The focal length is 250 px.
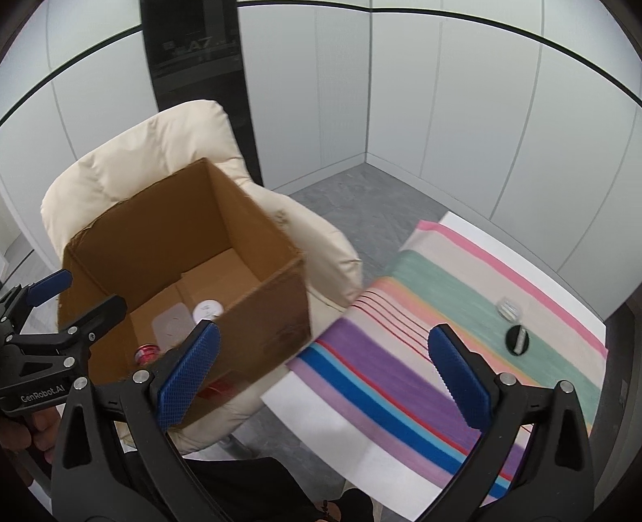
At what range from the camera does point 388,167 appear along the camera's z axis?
1.44 metres

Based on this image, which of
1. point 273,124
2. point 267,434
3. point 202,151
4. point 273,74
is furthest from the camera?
point 273,124

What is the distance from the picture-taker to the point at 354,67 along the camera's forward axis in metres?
1.03

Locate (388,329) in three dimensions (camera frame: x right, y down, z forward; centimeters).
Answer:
(9.9, 10.1, 35.2)

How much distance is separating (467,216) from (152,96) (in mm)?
1531

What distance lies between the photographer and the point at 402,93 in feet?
3.43

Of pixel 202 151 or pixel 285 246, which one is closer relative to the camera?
pixel 285 246

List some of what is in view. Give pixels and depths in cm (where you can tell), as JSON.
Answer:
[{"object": "black disc", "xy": [516, 341], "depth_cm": 30.0}, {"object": "clear lid", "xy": [509, 310]}, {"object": "striped cloth", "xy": [443, 317], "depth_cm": 35.6}]

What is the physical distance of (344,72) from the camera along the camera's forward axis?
1018 millimetres

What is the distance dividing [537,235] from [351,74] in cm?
123.6

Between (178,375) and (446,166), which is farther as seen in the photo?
(446,166)

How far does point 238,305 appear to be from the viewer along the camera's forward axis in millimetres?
198

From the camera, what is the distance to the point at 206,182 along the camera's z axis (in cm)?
37.8

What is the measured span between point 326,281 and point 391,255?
2.289 ft

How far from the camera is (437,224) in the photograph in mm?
493

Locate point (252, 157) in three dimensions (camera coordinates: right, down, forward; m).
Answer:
(-0.316, -0.476, 1.057)

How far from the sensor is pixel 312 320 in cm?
42.1

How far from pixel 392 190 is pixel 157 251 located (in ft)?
4.11
